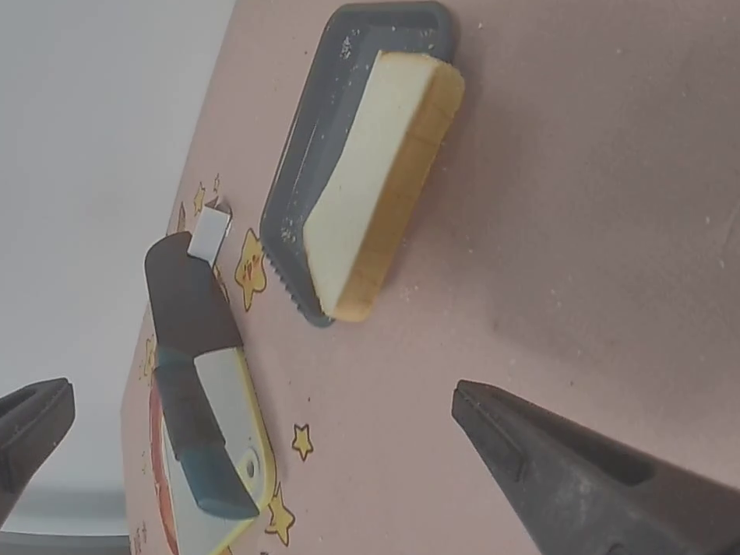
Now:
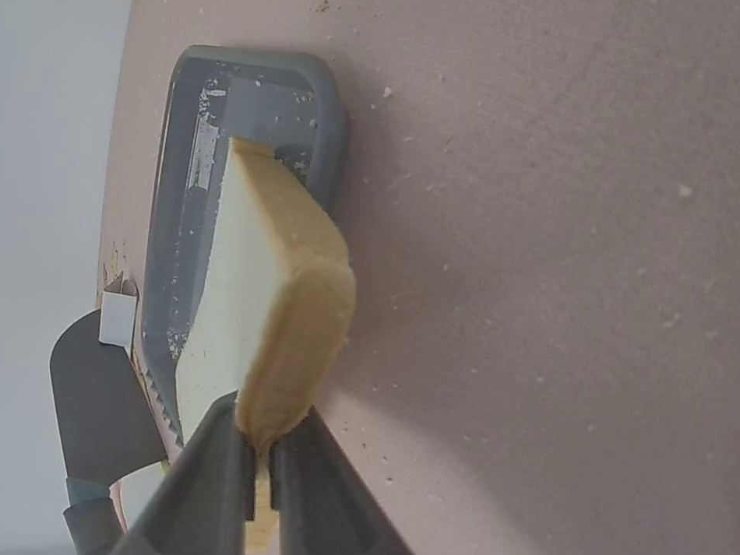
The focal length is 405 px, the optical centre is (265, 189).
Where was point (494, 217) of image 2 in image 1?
[535, 79]
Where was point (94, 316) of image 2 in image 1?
[181, 235]
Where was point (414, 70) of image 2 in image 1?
[496, 14]
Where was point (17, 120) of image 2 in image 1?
[127, 67]
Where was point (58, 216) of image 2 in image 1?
[146, 159]
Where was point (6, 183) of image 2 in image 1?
[106, 121]
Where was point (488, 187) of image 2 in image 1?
[532, 65]
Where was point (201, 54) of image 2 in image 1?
[352, 9]
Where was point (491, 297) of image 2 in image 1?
[533, 118]
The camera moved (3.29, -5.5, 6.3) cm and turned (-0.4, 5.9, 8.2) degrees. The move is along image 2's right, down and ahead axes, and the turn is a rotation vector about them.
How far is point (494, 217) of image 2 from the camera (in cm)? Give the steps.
Same point in image 1: (535, 79)
Lens distortion: too large to triangulate
Estimated depth ≈ 6.4 cm
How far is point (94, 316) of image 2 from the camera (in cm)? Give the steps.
Same point in image 1: (181, 235)
Lens distortion: too large to triangulate
Estimated depth ≈ 33.3 cm
